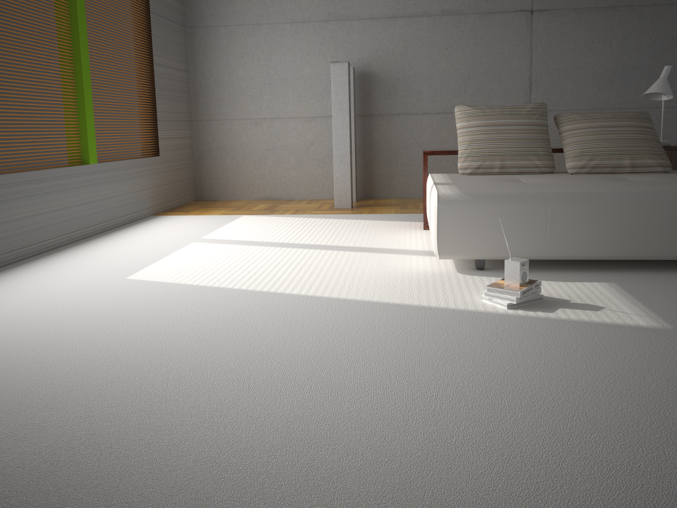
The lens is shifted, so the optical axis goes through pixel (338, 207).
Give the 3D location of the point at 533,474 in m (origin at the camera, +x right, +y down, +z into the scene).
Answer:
(0.52, 0.72, 1.57)

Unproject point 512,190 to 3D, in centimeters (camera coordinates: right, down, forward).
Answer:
(110, -10, 370)

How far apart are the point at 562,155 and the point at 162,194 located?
16.3ft

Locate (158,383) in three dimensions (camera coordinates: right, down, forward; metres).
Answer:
(-0.68, 0.67, 2.20)

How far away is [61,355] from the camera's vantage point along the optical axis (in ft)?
8.24

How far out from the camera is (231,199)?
7990 millimetres

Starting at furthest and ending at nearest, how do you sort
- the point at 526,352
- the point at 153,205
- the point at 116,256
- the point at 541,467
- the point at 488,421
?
the point at 153,205 → the point at 116,256 → the point at 526,352 → the point at 488,421 → the point at 541,467

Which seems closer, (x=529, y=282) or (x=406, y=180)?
(x=529, y=282)

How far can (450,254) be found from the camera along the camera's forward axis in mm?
3723

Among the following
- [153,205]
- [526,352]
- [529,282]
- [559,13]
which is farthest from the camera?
[559,13]

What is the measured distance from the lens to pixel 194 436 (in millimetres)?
1819

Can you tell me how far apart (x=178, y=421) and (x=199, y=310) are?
121cm

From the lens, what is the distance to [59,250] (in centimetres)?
481

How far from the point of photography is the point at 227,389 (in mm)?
2136

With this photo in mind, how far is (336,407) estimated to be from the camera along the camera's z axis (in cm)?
199

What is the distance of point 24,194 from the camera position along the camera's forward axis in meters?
4.48

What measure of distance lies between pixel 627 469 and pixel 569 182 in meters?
2.82

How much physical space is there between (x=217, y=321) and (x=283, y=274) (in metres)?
0.94

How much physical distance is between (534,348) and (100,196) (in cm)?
445

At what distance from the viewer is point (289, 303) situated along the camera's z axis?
3.18 m

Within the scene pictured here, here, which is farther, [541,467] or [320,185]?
[320,185]

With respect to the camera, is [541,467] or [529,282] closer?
[541,467]

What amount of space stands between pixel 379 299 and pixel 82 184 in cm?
335
